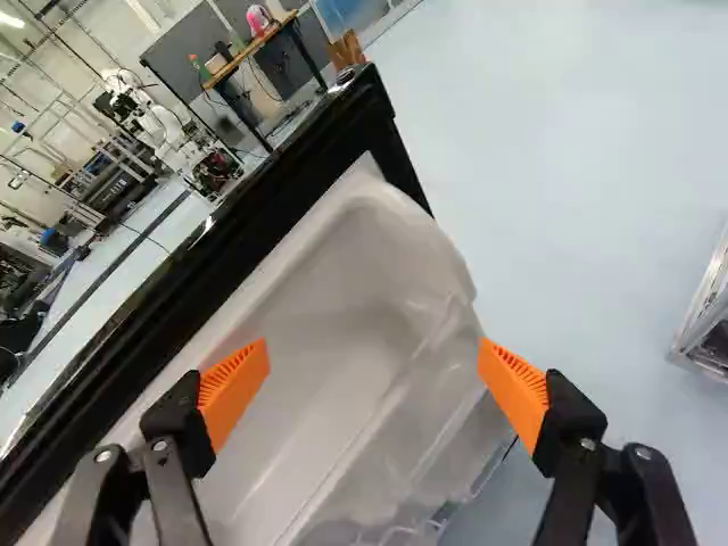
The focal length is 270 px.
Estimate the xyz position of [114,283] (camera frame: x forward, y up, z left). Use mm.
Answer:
(2916, 7, 2851)

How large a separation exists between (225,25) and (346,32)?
45.18 inches

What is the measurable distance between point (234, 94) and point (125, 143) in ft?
9.168

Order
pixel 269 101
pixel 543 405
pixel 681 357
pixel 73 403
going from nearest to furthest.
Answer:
pixel 543 405 → pixel 73 403 → pixel 681 357 → pixel 269 101

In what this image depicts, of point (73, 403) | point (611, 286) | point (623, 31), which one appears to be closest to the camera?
point (73, 403)

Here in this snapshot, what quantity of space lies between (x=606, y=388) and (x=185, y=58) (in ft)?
12.322

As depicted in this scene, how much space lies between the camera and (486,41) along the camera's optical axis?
1.978 metres

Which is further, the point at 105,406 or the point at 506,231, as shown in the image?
the point at 506,231

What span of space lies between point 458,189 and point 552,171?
0.377 m

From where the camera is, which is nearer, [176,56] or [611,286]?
[611,286]

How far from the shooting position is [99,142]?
14.559 ft

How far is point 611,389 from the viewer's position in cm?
66.2

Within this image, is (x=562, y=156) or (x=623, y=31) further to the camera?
(x=623, y=31)

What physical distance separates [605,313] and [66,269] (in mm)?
7207

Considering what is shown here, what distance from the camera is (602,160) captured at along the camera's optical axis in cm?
102.1

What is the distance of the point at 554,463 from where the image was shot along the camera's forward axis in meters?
0.110

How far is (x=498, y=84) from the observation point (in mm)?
1606

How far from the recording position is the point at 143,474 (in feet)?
0.329

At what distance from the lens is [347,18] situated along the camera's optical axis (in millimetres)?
2956

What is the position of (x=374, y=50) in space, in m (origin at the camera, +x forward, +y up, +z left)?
(3.069, 2.673, 0.010)

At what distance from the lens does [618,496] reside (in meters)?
0.101

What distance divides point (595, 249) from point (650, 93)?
83.5 centimetres

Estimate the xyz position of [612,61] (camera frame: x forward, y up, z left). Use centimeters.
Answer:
(127.3, 108.6, -115.5)
